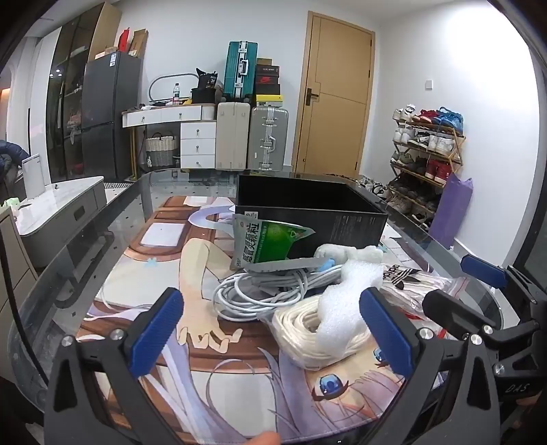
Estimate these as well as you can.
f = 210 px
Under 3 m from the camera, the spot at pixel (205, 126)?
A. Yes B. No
A.
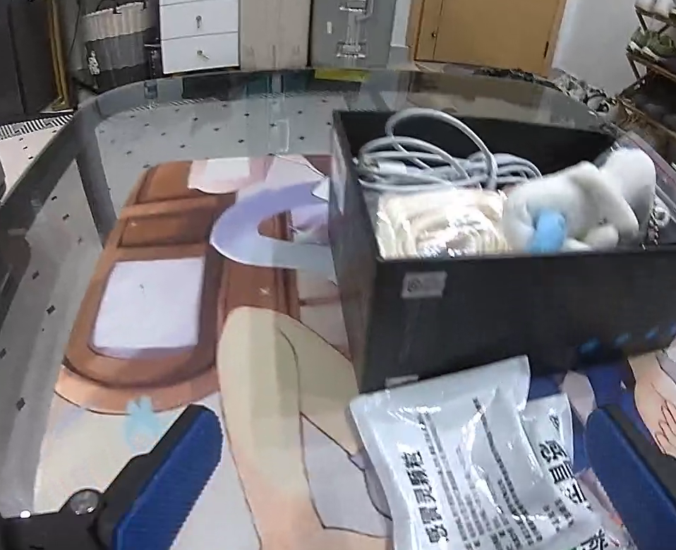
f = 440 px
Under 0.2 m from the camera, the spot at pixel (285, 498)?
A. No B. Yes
B.
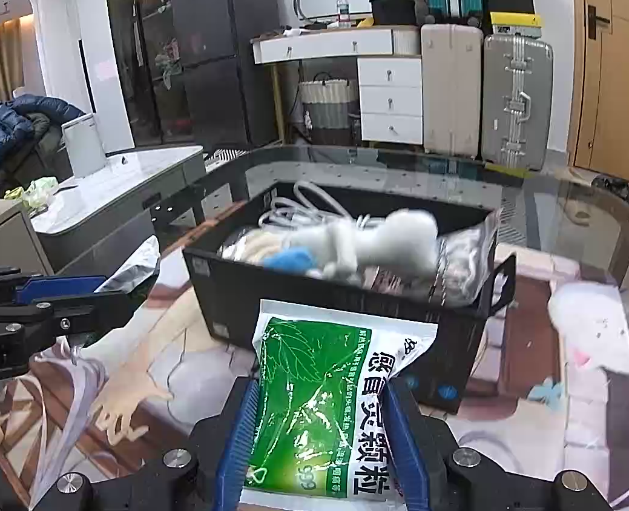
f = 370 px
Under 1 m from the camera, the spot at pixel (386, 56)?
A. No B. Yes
A.
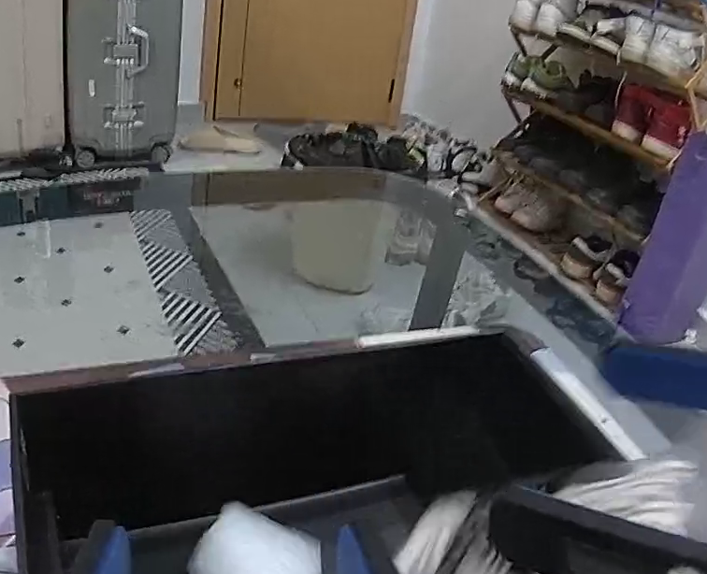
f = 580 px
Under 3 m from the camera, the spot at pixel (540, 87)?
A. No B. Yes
B.
